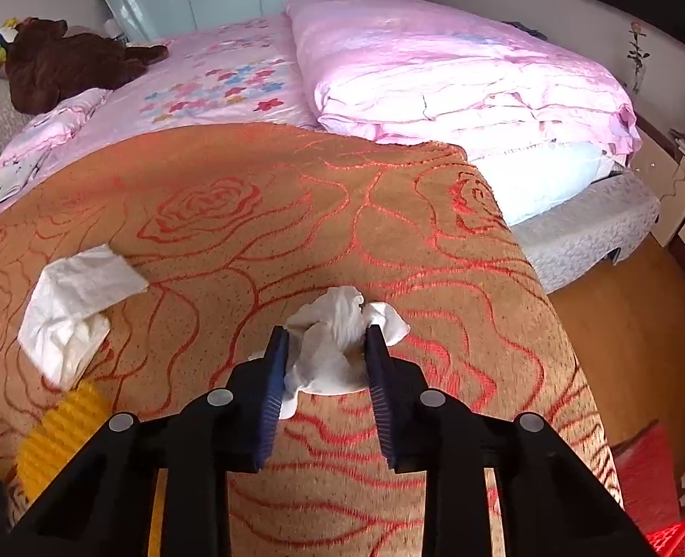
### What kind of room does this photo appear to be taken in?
A bedroom

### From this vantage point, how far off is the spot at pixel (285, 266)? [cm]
16.2 cm

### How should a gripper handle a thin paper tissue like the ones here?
Pinch it gently by a raised fold and lift slowly so it doesn't tear.

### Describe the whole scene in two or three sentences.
A black two-jawed gripper is closed around a crumpled white tissue above a brown surface with a red swirling floral pattern. Another white tissue lies to the left, near a yellow ridged object. Behind them is a bed with pink bedding and a brown stuffed toy.

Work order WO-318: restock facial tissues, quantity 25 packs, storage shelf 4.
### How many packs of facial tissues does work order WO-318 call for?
Work order WO-318 calls for 25 packs.

